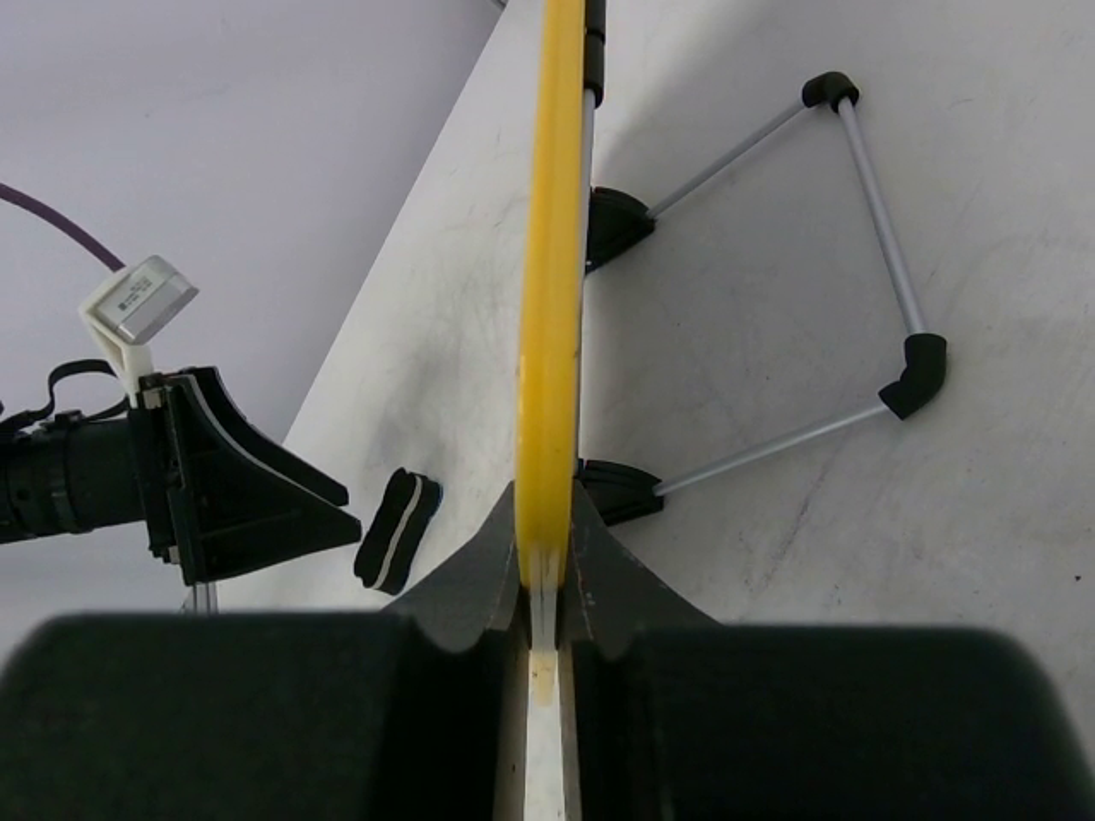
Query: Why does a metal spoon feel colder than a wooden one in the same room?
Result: Metal conducts heat away from your hand faster than wood does.
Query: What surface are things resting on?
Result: They are on a plain, whitish surface with scuffs and smudges.
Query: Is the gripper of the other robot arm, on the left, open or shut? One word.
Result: Open
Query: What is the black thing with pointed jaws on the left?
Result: Another robot arm's gripper
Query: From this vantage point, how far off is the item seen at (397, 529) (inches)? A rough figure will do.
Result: About 15 inches from the camera.
